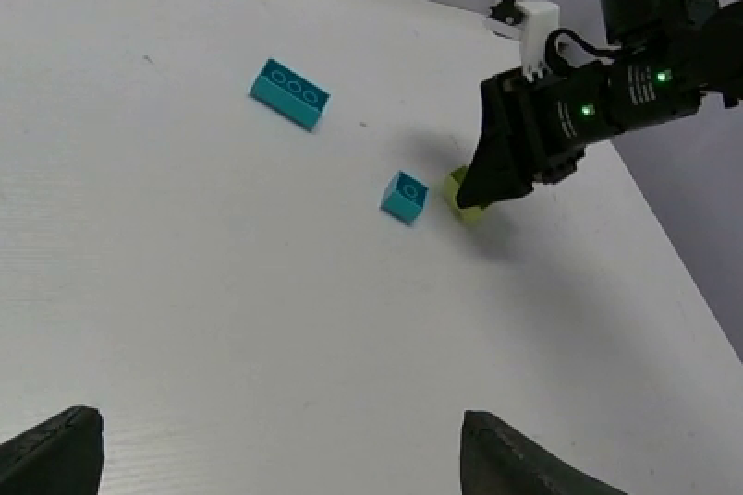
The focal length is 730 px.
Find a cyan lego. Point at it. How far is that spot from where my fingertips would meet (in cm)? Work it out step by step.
Where the fingertips would meet: pixel (277, 423), depth ≈ 14.9 cm
Cyan lego: pixel (278, 85), depth ≈ 62.5 cm
Ahead = object depth − fingertip depth = 62.5 − 14.9 = 47.6 cm
Right of the fingertips ≈ -1.7 cm
Down from the fingertips ≈ -23.7 cm
Total distance = √(ahead² + right² + down²) = √(47.6² + (-1.7)² + (-23.7)²) = 53.2 cm
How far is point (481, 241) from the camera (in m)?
0.681
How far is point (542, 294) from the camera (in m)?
0.682
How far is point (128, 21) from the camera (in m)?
0.613
